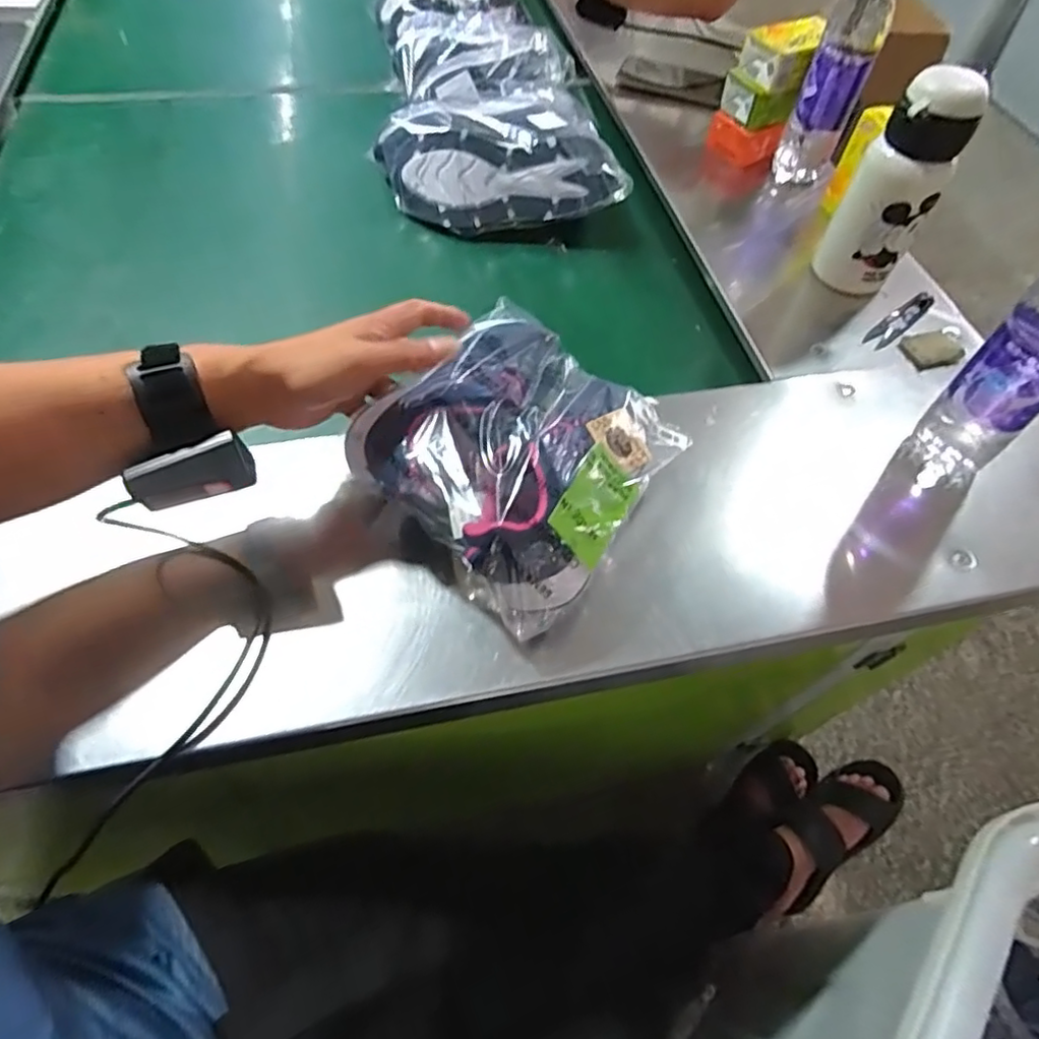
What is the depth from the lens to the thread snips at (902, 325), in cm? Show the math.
Opposite edges: (862, 344), (927, 292)
True size across the line of sight ≈ 8.7 cm
Size in the image = √((927 - 862)² + (344 - 292)²) = 83 px
Focal length ≈ 630 px
Distance = focal length × true size / size in the image = 630 × 8.7 / 83 = 66.0 cm
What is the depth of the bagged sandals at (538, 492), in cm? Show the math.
Opposite edges: (364, 407), (585, 587)
True size across the line of sight ≈ 20.6 cm
Size in the image = √((585 - 364)² + (587 - 407)²) = 285 px
Distance = focal length × true size / size in the image = 630 × 20.6 / 285 = 45.5 cm
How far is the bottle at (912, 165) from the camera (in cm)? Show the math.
Opposite edges: (964, 67), (837, 292)
True size across the line of sight ≈ 25.0 cm
Size in the image = √((964 - 837)² + (292 - 67)²) = 258 px
Distance = focal length × true size / size in the image = 630 × 25.0 / 258 = 61.0 cm
